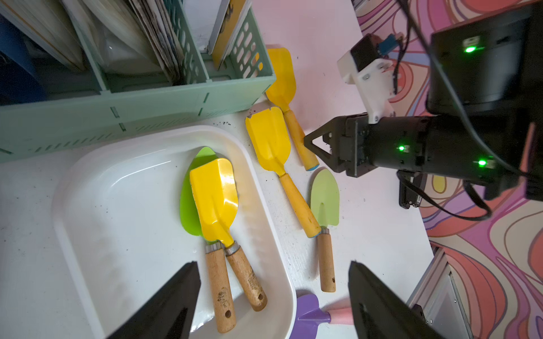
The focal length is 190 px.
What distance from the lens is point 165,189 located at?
0.749ft

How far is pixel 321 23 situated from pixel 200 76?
1.222 feet

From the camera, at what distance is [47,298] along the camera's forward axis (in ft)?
0.56

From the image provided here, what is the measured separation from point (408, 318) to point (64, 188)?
22.5 centimetres

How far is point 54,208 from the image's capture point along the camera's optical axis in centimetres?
14.3

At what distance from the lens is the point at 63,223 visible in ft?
0.46

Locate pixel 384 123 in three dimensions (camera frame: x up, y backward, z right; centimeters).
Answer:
(4.5, -21.5, 12.7)

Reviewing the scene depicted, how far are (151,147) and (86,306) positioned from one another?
12.7 centimetres

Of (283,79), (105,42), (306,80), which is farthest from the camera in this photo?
(306,80)

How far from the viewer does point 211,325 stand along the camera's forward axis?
23.4cm

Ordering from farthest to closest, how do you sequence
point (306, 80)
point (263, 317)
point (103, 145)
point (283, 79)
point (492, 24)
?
point (306, 80) > point (283, 79) > point (263, 317) > point (103, 145) > point (492, 24)

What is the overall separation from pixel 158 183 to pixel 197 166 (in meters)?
0.05

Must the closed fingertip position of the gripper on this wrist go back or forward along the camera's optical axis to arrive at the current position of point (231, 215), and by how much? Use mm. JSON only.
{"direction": "forward", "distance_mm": 153}

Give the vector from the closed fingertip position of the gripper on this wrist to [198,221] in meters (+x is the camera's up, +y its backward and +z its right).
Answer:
(-0.012, -0.137, -0.090)

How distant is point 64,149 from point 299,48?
15.29 inches

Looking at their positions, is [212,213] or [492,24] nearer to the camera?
[492,24]

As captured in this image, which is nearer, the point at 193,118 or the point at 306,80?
the point at 193,118

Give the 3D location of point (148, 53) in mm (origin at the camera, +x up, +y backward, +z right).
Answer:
(112, -200, -130)

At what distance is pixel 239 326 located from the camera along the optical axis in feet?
0.81

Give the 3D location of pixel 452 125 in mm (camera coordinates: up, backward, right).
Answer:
(36, -175, 166)

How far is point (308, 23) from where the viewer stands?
0.41 m

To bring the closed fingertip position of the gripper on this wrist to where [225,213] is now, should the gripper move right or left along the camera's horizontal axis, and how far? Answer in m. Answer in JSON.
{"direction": "left", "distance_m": 0.059}

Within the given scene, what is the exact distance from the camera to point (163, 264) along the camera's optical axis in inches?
8.55

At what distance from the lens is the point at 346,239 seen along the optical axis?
371mm

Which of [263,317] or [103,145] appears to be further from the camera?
[263,317]

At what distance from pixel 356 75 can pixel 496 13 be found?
0.364 ft

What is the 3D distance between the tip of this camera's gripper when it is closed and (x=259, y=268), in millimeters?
196
